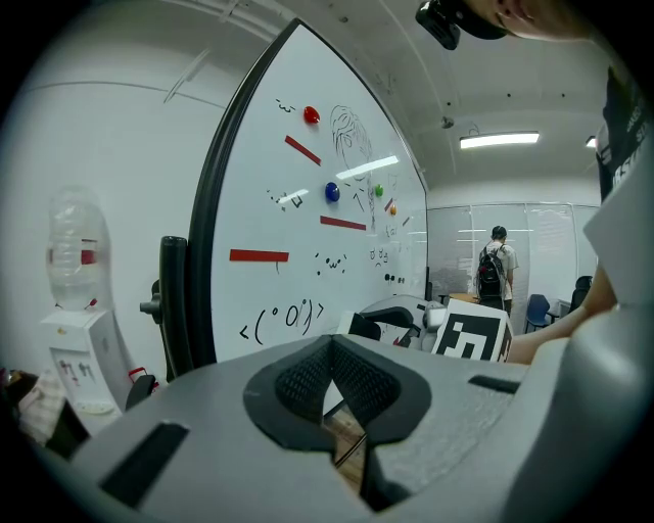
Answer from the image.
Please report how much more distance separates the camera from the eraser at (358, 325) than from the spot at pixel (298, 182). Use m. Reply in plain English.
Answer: The front-to-back separation from the spot at pixel (298, 182) back to the eraser at (358, 325) is 0.032m.
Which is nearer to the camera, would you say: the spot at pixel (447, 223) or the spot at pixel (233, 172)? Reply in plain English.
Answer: Between the spot at pixel (447, 223) and the spot at pixel (233, 172), the lens is nearest to the spot at pixel (233, 172).
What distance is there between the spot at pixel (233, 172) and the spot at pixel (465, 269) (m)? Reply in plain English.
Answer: Taking depth into account, the spot at pixel (233, 172) and the spot at pixel (465, 269) are 3.346m apart.
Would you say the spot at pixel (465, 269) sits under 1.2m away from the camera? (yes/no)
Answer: No
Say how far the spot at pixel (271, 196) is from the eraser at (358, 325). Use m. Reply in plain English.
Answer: A straight line from the spot at pixel (271, 196) to the eraser at (358, 325) would be 0.204m long.
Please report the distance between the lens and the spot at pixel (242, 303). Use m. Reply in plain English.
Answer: The distance between the lens and the spot at pixel (242, 303) is 0.137m.
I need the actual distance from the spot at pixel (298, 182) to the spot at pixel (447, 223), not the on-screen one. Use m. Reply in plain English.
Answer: In the real scene, the spot at pixel (298, 182) and the spot at pixel (447, 223) are separated by 3.310m, point to point.
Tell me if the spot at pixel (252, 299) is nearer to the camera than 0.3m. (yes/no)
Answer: Yes
